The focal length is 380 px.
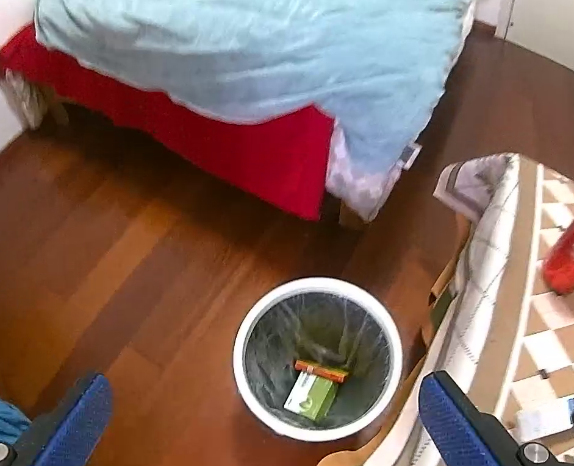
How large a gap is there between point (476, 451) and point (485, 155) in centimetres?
139.5

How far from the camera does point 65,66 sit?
3.317ft

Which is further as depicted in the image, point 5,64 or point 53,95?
point 53,95

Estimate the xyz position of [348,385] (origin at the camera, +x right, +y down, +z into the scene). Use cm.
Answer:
(12.0, 28.7, 65.9)

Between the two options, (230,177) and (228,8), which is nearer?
(228,8)

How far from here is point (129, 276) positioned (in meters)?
0.945

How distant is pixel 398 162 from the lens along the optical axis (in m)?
0.709

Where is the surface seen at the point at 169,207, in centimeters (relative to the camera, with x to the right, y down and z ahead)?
(-35.5, -8.1, 109.1)

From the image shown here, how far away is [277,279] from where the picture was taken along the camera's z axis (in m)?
0.930

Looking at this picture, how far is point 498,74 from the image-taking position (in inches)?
65.90

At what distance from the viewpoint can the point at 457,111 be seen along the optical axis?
1396 millimetres

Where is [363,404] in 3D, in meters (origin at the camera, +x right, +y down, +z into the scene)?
(0.125, 0.269, 0.539)

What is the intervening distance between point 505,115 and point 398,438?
156.1 cm

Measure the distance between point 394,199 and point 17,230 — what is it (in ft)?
4.153

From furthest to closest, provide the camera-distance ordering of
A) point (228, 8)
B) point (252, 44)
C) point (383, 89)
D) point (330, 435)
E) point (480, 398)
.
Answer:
point (228, 8)
point (252, 44)
point (383, 89)
point (330, 435)
point (480, 398)

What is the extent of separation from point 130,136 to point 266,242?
2.480 feet

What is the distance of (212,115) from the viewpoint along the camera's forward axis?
77.6 centimetres

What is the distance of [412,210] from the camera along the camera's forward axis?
1059 millimetres

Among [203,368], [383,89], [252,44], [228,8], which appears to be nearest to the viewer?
[383,89]

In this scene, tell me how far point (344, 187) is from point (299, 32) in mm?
338

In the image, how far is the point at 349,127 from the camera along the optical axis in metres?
0.634

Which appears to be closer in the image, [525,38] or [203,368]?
[203,368]

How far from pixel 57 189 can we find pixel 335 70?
1.099 m
